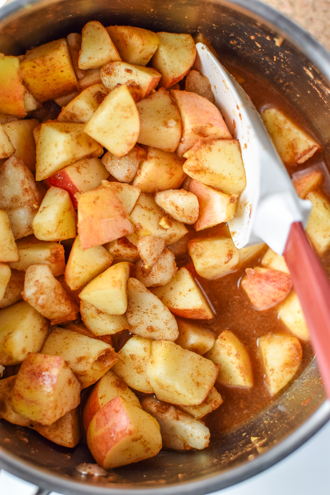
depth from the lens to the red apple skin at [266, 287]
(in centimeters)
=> The red apple skin at [266, 287] sits about 26.7 cm away.
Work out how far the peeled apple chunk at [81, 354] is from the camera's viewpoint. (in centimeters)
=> 24.7 cm, roughly.
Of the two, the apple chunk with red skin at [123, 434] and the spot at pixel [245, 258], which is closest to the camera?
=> The apple chunk with red skin at [123, 434] sits closer.
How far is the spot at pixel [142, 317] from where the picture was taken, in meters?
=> Its depth is about 0.253 m.
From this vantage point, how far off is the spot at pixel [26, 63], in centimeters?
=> It's roughly 24.2 cm from the lens.
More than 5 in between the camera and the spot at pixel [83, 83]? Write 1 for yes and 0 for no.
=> 1
